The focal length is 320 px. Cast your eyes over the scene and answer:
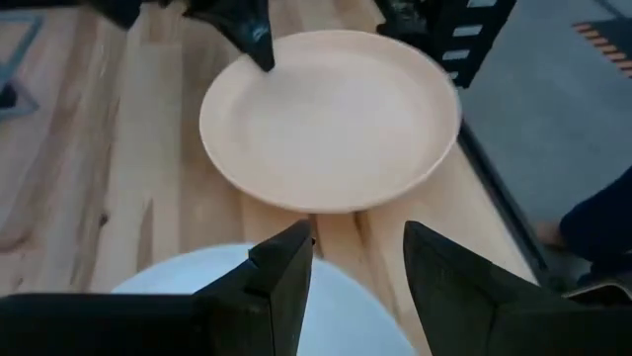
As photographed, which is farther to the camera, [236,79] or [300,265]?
[236,79]

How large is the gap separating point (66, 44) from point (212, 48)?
153mm

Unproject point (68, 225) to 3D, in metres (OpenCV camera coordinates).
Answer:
(-0.175, 0.031, 0.222)

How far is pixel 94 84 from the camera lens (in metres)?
0.302

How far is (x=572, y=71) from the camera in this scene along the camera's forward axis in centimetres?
142.2

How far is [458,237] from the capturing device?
23.2 centimetres

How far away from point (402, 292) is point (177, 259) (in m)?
0.142

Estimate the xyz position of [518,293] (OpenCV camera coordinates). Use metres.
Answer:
(0.039, 0.022, 0.061)

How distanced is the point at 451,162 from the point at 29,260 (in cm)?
31.6

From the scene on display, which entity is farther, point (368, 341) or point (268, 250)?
point (368, 341)

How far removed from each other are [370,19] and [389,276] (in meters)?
0.307

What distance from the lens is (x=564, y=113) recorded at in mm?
1268

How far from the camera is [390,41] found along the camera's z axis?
1.018 feet

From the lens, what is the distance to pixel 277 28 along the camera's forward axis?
363mm

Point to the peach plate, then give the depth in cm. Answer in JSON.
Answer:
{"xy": [331, 119], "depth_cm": 28.9}

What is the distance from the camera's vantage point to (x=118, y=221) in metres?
0.226

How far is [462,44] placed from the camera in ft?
1.654

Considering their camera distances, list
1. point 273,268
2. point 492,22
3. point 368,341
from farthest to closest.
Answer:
point 492,22, point 368,341, point 273,268
